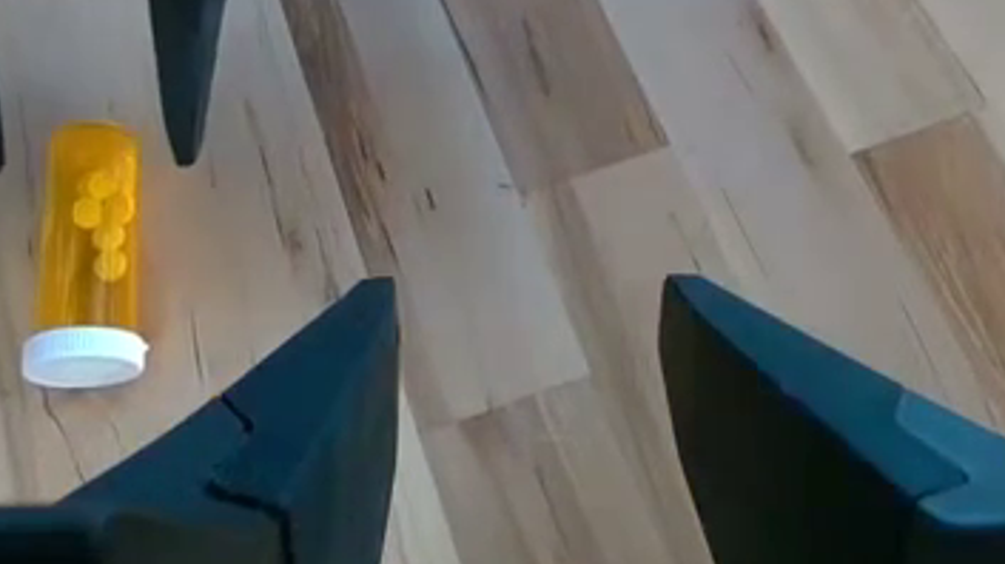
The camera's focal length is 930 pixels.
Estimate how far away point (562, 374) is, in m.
0.224
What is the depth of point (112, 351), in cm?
20.8
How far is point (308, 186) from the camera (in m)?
0.246
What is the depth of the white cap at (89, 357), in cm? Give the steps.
True size ~ 2.5 cm
Edge pixels: (24, 357), (143, 357)
Apparent size = 143 - 24 = 119 px
Depth = focal length * true size / apparent size = 930 * 2.5 / 119 = 19.5 cm
